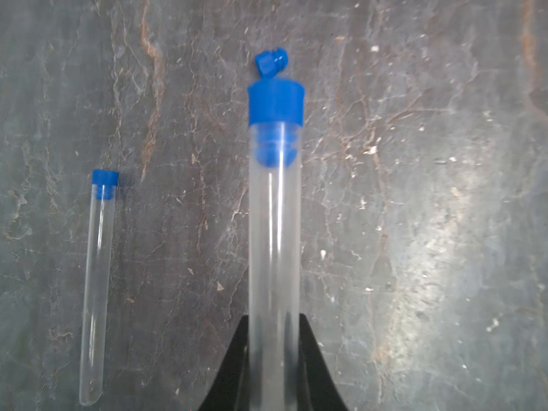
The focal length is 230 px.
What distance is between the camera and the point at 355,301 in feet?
0.487

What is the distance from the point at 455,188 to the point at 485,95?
0.057 metres

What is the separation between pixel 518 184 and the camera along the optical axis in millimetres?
136

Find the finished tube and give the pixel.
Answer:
(96,277)

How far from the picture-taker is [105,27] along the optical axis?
18.7 cm

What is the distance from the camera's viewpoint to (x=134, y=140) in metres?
0.178

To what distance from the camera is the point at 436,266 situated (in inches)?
5.57

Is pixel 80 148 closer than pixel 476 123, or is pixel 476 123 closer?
pixel 476 123

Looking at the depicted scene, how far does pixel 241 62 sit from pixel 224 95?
2.6 cm

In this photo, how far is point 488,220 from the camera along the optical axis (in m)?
0.138

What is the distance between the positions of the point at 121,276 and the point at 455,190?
238 millimetres

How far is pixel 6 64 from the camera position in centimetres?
20.3

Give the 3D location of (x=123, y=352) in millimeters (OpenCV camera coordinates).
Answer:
(-113, 103, 174)

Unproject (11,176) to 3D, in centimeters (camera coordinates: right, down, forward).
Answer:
(-22.8, -2.3, 19.7)

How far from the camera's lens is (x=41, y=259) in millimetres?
189

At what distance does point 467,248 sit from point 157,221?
0.207 m

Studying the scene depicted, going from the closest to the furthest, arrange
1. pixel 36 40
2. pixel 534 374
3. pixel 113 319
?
pixel 534 374 → pixel 113 319 → pixel 36 40

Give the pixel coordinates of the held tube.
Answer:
(274, 231)

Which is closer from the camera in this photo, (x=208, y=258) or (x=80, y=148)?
(x=208, y=258)
